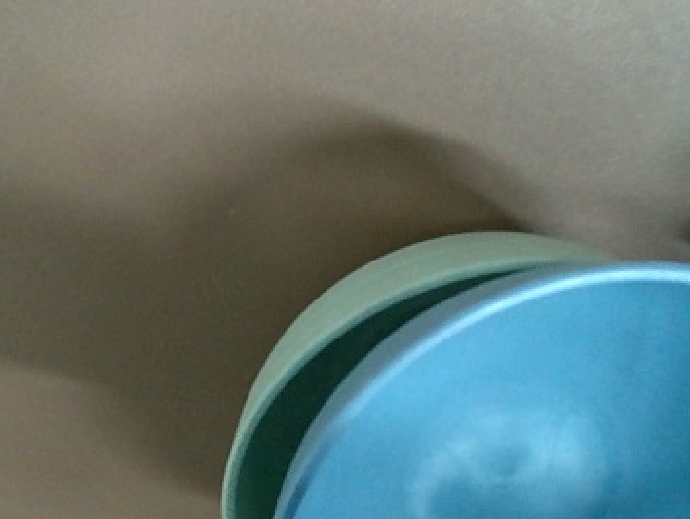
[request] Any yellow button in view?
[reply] No
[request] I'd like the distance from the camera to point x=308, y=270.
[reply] 8.3 in
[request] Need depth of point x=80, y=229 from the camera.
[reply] 7.8 in
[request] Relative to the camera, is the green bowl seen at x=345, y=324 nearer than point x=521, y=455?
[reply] Yes
